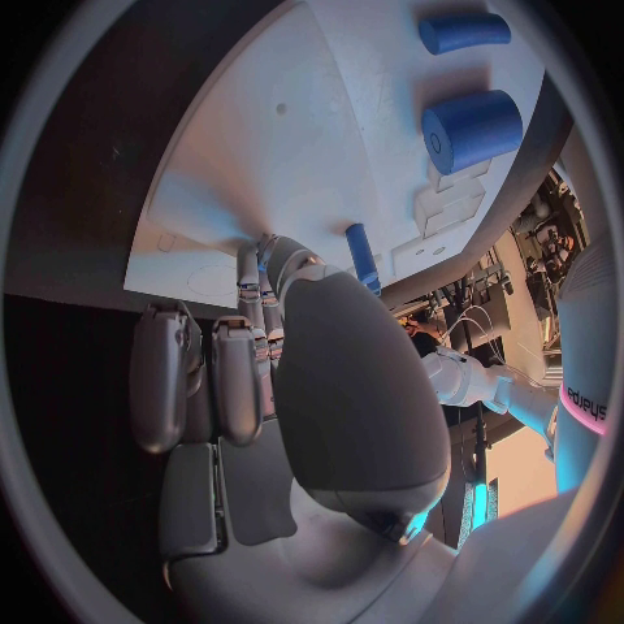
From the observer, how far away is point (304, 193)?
0.355 ft

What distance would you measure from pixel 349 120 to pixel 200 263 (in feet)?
0.49

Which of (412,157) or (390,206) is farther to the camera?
(390,206)

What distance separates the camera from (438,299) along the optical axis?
1.22m

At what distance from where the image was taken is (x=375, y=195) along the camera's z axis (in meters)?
0.12

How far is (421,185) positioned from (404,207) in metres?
0.03

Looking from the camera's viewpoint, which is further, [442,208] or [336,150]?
[442,208]

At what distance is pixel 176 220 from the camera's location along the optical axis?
87 mm

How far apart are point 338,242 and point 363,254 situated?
0.05 metres

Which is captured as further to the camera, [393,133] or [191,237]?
[191,237]

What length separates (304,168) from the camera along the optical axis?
9.1 cm

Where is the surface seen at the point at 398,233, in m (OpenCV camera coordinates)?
(0.104, -0.072, 0.177)

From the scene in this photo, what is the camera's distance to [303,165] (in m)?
0.09

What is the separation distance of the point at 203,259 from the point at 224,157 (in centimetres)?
9.0

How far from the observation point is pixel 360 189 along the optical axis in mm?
114

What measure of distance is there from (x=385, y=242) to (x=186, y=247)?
20.6 cm

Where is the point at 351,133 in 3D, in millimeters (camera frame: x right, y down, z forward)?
(24, -79, 76)

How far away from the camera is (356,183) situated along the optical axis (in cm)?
10.9

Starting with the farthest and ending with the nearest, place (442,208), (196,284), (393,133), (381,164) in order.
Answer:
(196,284)
(442,208)
(381,164)
(393,133)

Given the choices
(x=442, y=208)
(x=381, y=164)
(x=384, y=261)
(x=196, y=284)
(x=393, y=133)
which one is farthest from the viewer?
(x=384, y=261)

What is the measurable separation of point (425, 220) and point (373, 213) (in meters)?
0.05

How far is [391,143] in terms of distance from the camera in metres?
0.08

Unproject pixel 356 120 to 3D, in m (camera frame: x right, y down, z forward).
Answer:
(0.026, -0.081, 0.069)
